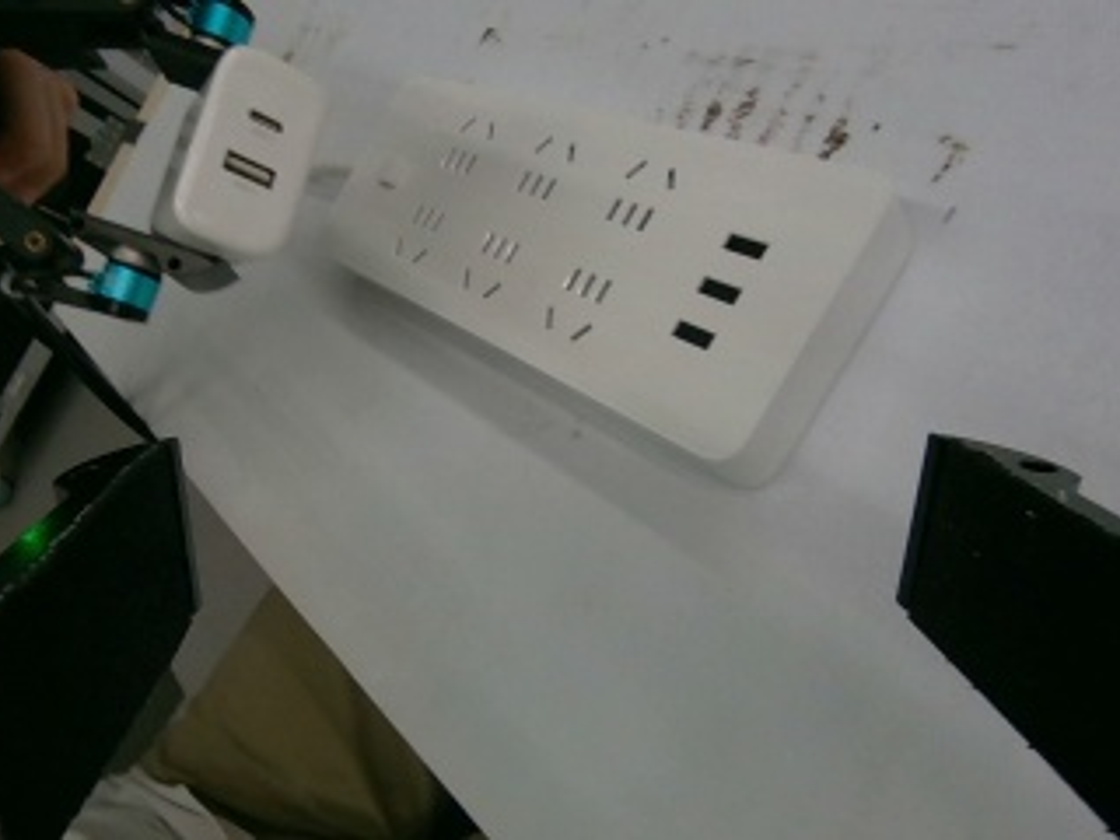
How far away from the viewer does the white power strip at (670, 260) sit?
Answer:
22.1 cm
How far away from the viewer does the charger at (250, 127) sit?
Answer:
17.7 cm
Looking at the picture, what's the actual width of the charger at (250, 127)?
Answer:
3.0 cm
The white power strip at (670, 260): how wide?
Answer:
8.4 cm
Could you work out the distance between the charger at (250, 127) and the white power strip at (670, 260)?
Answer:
12.0 cm
